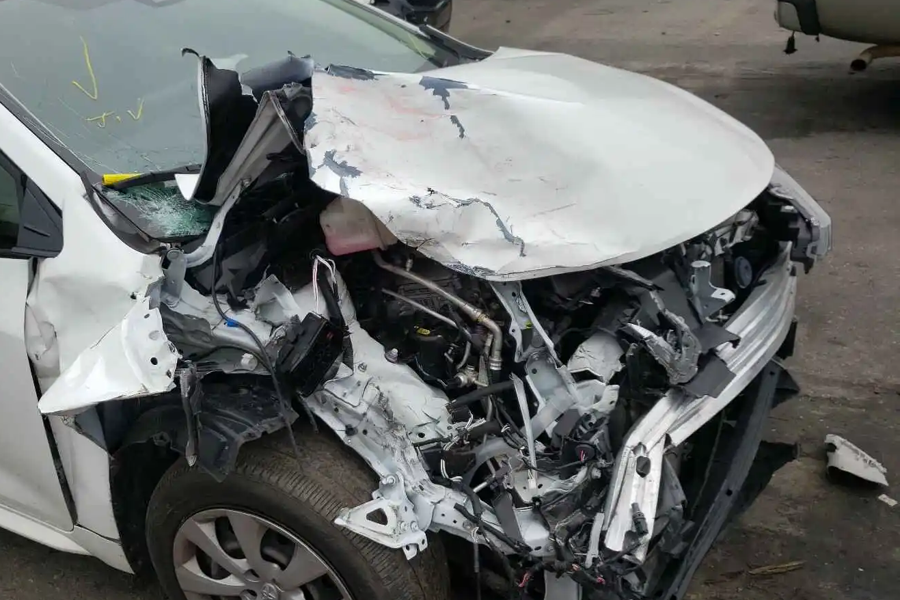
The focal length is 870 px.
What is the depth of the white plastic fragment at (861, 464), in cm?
275.4
